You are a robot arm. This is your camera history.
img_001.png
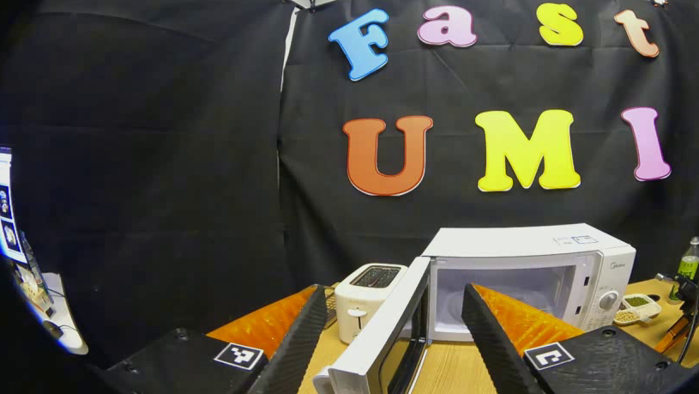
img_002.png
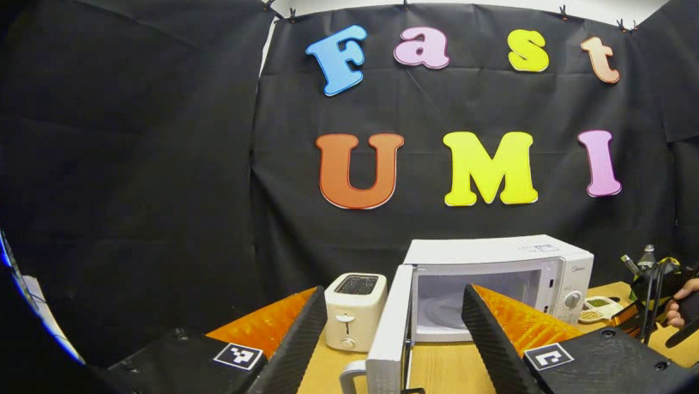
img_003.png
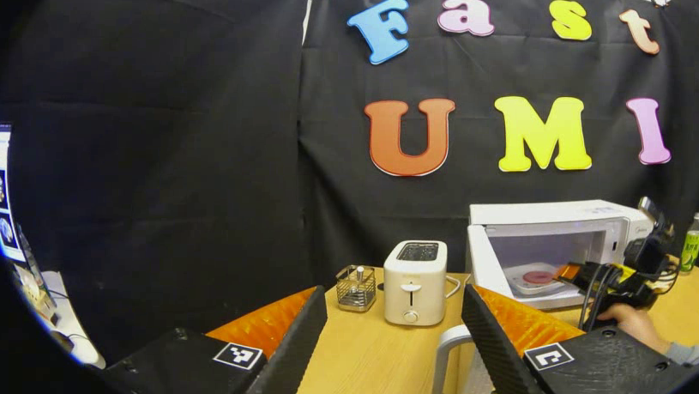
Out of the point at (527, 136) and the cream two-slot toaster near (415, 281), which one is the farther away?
The point at (527, 136)

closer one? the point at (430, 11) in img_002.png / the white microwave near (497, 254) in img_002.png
The white microwave near (497, 254) in img_002.png

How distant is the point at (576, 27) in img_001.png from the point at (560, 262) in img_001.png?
104.5 cm

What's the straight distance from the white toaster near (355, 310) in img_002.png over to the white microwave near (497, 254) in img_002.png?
32.5 cm

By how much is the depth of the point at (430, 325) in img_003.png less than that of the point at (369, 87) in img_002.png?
48.0 cm

